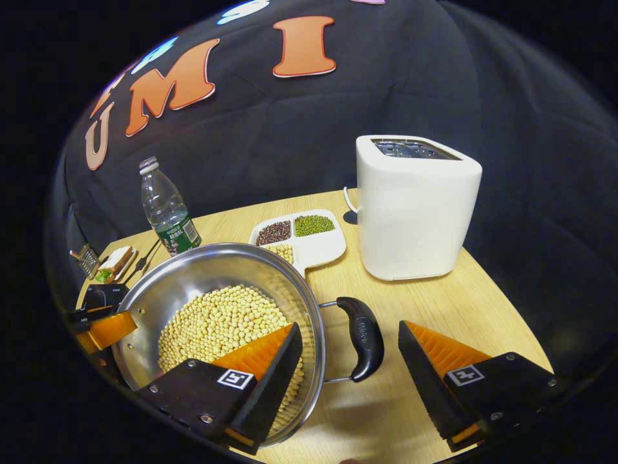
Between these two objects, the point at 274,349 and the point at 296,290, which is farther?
the point at 296,290

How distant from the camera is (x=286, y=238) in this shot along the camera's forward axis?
1.117ft

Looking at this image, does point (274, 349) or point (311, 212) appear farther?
point (311, 212)

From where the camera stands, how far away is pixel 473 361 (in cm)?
5.7

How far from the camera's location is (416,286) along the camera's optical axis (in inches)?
8.22

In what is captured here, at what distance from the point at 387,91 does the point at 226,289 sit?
605mm

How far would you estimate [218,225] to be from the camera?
0.446 meters

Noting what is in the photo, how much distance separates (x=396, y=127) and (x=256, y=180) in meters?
0.416

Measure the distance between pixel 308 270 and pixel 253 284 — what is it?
0.077 meters

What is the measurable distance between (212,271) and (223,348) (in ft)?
0.374

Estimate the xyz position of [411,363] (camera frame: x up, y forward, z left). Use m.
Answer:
(-0.095, 0.092, -0.059)

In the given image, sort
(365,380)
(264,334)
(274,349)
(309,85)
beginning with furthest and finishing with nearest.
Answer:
(309,85), (264,334), (365,380), (274,349)

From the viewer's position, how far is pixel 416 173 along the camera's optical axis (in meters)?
0.146

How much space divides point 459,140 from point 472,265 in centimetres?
51.5

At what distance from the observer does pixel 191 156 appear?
0.478 m

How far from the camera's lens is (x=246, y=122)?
1.453 feet

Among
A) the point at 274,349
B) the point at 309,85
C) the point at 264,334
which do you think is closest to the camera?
the point at 274,349

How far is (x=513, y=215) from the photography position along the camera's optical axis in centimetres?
37.2

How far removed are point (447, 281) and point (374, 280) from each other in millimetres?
92

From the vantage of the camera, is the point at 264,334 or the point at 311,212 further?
the point at 311,212

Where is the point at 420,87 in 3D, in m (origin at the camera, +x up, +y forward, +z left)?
(0.466, 0.374, -0.277)

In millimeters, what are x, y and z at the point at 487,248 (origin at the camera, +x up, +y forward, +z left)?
(-58, 479, -570)

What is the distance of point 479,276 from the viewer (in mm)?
189
